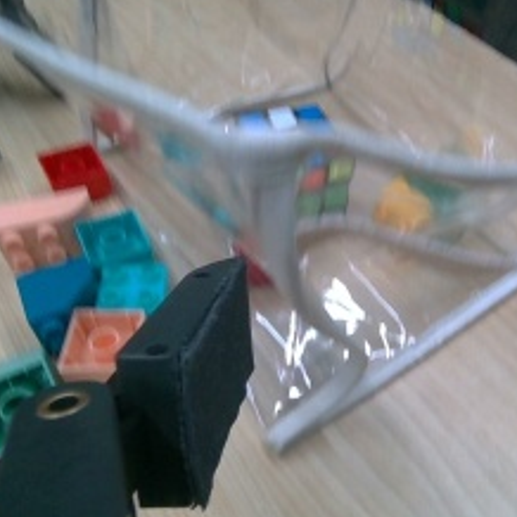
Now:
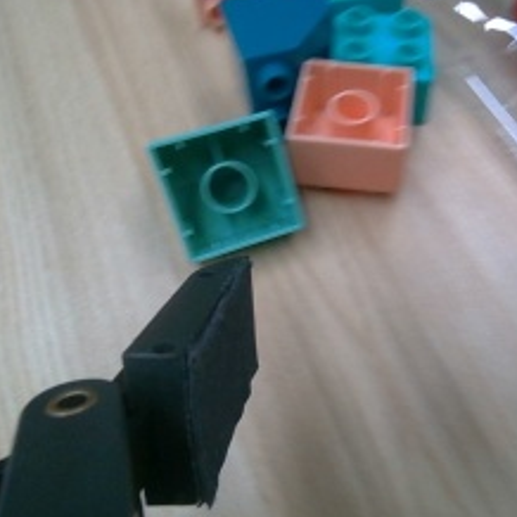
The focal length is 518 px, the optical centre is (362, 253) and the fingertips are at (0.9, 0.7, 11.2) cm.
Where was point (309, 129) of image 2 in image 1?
[74, 359]
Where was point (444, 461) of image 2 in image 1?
out of view
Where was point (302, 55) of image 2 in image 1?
[72, 308]
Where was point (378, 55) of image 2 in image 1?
[127, 299]
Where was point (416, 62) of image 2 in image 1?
[149, 304]
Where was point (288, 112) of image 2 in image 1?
[60, 349]
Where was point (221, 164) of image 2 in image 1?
[12, 391]
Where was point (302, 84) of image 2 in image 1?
[71, 327]
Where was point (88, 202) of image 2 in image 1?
out of view
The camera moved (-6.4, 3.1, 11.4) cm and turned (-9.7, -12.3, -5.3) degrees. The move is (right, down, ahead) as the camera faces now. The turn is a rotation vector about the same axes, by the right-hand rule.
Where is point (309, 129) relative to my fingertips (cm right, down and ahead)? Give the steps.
In image 1: (74, 359)
Lens distortion: small
With the camera's turn undone = (74, 359) rotated by (9.7, 12.3, 5.3) degrees = (205, 245)
Parallax in y = 245 - 129 = 116 px
Pixels from centre = 245 - 253 = -8 px
Depth = (focal length * move down - pixels from centre * move ahead) / parallax = (518 * 3.1 - (-8) * 11.4) / 116 = (1605.8 - (-91.2)) / 116 = 1697 / 116 = 14.6 cm
Right of the camera = (x - centre x) * depth / focal length = (309 - 362) * 14.6 / 518 = -1.5 cm
Down from the camera = (y - centre y) * depth / focal length = (129 - 253) * 14.6 / 518 = -3.5 cm
Offset = (right, down, depth) - fingertips = (-1.5, -3.5, 14.6) - (0.9, 0.7, 11.2) = (-2.4, -4.2, 3.4) cm
Between the fingers? no
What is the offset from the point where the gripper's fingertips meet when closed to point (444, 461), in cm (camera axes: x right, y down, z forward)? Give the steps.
In image 1: out of view, so can't triangulate
Depth by eye: about 12.0 cm
Right of the camera = (x - centre x) * depth / focal length = (444 - 362) * 12.0 / 518 = 1.9 cm
Down from the camera = (y - centre y) * depth / focal length = (461 - 253) * 12.0 / 518 = 4.8 cm
Offset = (right, down, depth) - fingertips = (1.9, 4.8, 12.0) - (0.9, 0.7, 11.2) = (1.0, 4.1, 0.8) cm
Between the fingers? no
